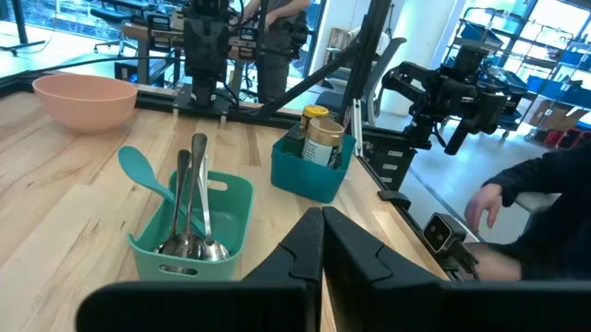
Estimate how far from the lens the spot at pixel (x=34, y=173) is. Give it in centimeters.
~39.7 cm
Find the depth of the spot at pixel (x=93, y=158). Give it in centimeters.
~46.2 cm
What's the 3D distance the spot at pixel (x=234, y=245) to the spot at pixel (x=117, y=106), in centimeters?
~33.1 cm
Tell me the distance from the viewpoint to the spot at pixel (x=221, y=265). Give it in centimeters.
~26.3 cm
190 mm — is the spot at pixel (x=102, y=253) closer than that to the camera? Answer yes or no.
no
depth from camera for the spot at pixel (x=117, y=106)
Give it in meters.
~0.500 m
